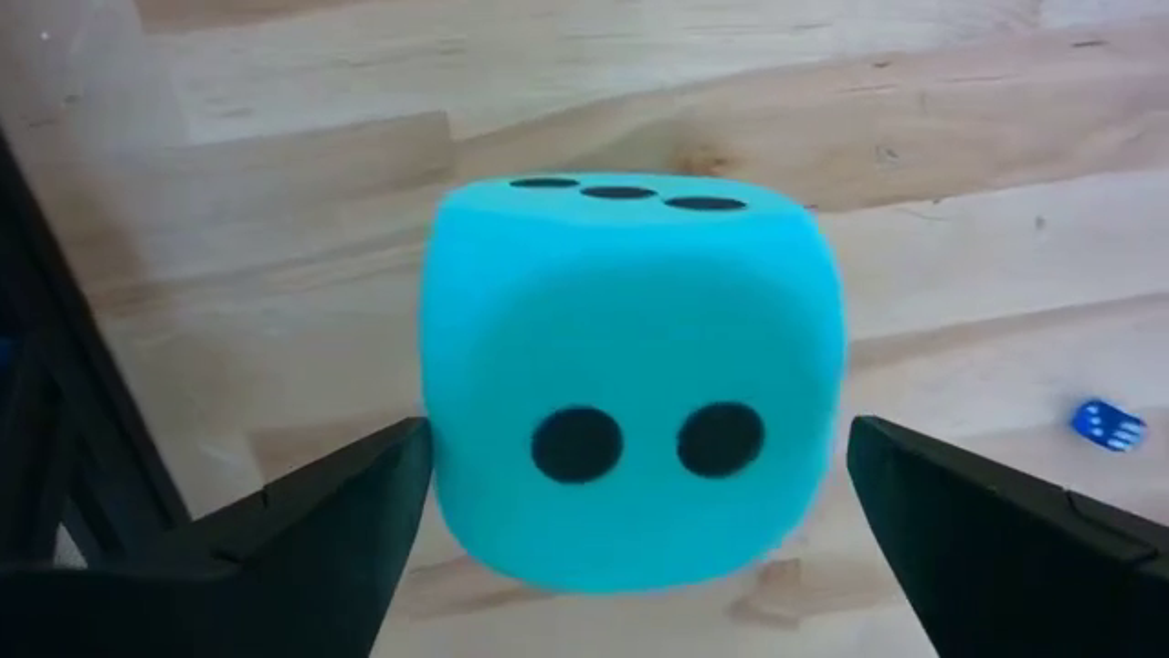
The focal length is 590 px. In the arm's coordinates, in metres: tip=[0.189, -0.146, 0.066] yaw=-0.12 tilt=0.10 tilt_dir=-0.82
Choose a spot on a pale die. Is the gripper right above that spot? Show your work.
Pale die: at (631, 368)
Spot straight below the gripper: (644, 437)
Gap right in the picture ≈ -0.003 m
Gap up in the picture ≈ 0.019 m
Picture right, in the arm's axes = (cos(yaw), sin(yaw)) = (cos(-0.12), sin(-0.12)) = (0.993, -0.120)
Picture up, in the arm's axes = (-sin(yaw), cos(yaw)) = (0.120, 0.993)
Move = gap right · picture right + gap up · picture up = -0.003 · (0.993, -0.120) + 0.019 · (0.120, 0.993) = (-0.001, 0.019) m
New position = tip + move = (0.189, -0.146) + (-0.001, 0.019) = (0.188, -0.127) m
Distance to move = √((-0.001)² + 0.019²) = 0.019 m
Lined up (within 0.02 m)? 0.019 < 0.02, so yes
